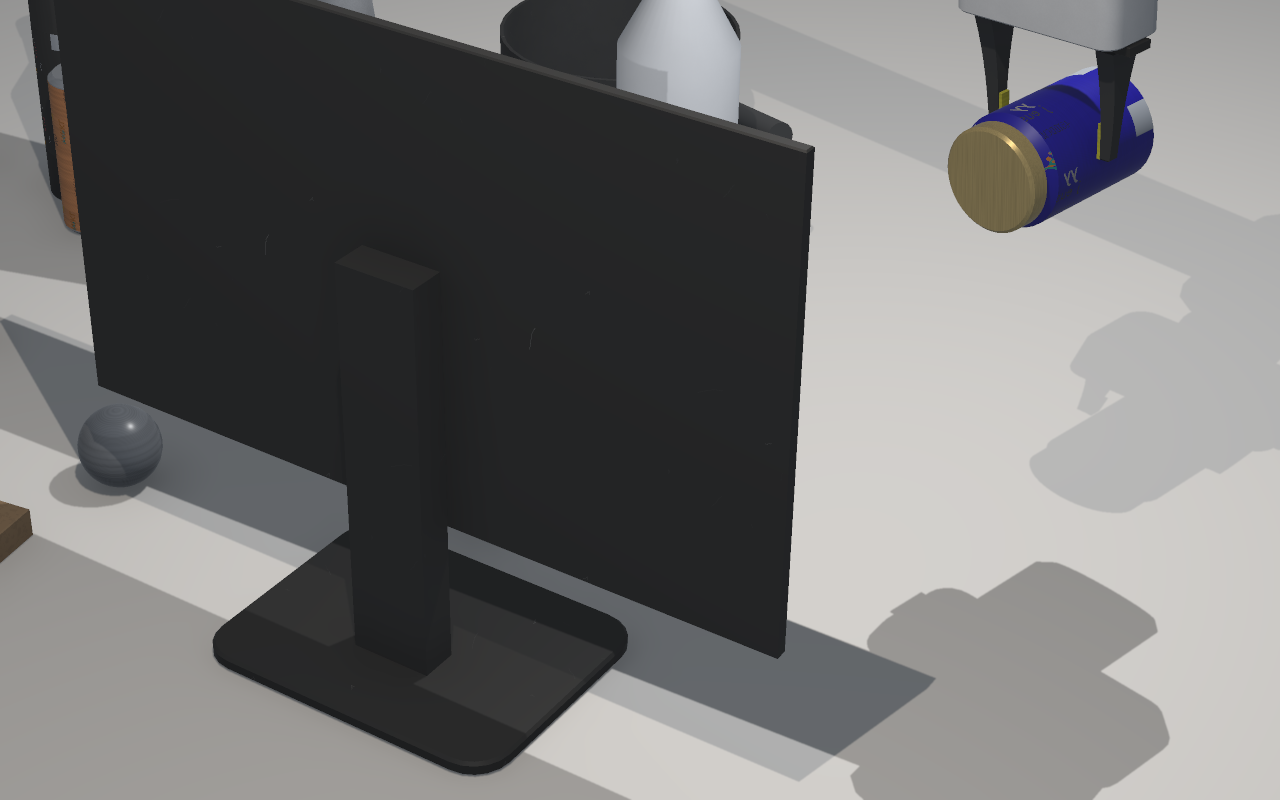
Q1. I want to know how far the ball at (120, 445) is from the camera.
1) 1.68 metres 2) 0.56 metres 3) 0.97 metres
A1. 1

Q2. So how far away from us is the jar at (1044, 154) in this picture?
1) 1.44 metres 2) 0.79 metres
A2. 1

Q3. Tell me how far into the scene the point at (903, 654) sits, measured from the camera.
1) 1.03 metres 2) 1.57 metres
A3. 2

